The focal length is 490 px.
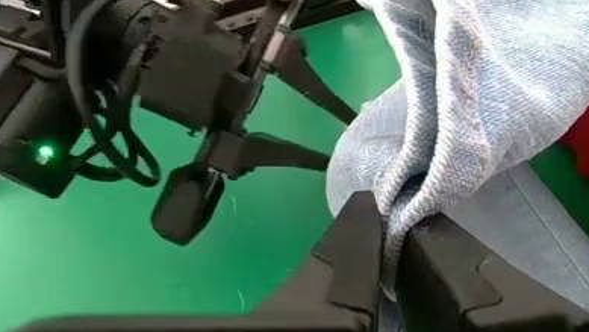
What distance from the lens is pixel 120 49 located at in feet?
0.895

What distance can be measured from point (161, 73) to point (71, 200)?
0.276 metres

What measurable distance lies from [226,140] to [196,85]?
0.048m

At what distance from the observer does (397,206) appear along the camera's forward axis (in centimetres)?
9.4

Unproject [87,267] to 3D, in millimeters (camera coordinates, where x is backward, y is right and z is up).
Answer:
(-424, -170, -83)

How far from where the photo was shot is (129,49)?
0.269 metres

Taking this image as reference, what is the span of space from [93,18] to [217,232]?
213 millimetres

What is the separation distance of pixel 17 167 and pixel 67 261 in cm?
18.8

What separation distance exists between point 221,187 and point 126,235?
6.89 inches

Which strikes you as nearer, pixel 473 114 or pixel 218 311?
pixel 473 114

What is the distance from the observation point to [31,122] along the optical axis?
10.50 inches

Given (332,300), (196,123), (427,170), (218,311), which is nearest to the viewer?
(332,300)

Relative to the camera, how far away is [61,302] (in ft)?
1.352

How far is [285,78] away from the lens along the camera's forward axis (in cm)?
28.8

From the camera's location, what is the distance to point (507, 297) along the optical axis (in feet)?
0.197

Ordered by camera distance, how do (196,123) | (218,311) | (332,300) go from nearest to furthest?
1. (332,300)
2. (196,123)
3. (218,311)

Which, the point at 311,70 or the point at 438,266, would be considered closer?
the point at 438,266

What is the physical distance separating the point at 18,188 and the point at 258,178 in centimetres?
23.1

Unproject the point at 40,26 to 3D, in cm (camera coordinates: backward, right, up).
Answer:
(-26.8, -13.4, 7.4)

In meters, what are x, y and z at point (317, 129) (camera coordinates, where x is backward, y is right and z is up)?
(-0.453, 0.022, 0.034)

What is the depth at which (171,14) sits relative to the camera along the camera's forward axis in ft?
0.790

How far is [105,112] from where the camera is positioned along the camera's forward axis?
28.7 centimetres

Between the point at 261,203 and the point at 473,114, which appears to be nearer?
the point at 473,114
